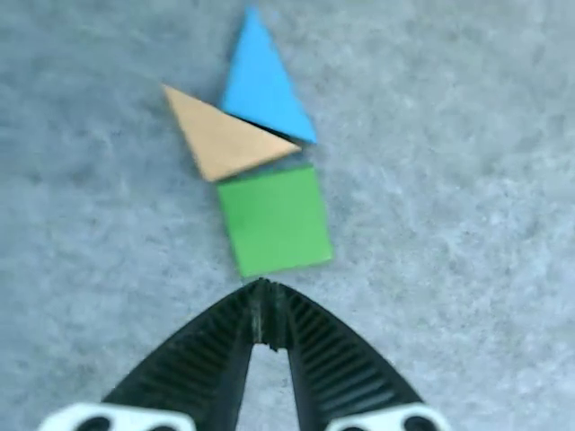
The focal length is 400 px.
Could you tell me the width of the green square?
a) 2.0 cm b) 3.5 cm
b
